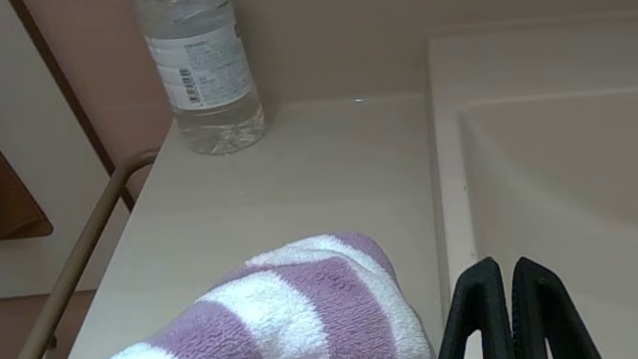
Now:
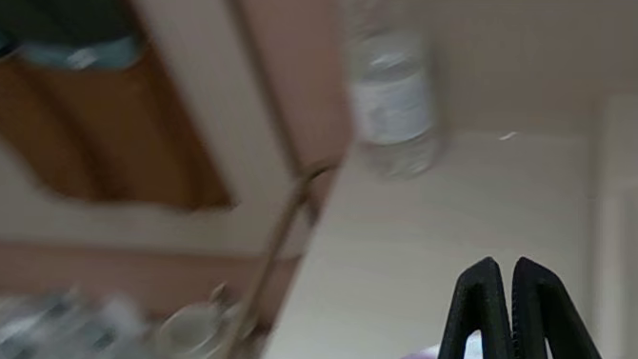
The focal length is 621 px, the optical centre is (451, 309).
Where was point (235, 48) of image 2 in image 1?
[14, 28]
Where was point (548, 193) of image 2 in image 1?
[385, 145]
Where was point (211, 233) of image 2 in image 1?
[28, 272]
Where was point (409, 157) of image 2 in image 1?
[232, 127]
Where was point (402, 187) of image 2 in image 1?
[226, 157]
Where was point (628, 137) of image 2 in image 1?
[455, 68]
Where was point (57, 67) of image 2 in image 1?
out of view
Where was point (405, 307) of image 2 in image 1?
hidden
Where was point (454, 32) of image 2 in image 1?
out of view
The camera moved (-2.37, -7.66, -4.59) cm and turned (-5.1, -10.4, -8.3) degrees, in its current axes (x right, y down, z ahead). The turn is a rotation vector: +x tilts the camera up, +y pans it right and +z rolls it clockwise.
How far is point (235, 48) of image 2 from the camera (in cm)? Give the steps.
Same point in image 1: (14, 28)
Lens distortion: too large to triangulate
Depth by eye ≈ 58.9 cm
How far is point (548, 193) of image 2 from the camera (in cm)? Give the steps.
Same point in image 1: (385, 145)
Lens distortion: small
Corrected for the turn = (385, 145) rotated by (5.1, 10.4, 8.3) degrees = (527, 84)
Shift in y = 84 − 193 = -109 px
Pixels from centre = 84 − 309 = -225 px
Depth = (focal length × move down − pixels from centre × move ahead) ÷ shift = (621 × (-7.66) − (-225) × (-4.59)) ÷ (-109) = (-4756.86 − 1032.75) ÷ (-109) = -5789.61 ÷ (-109) = 53.1 cm
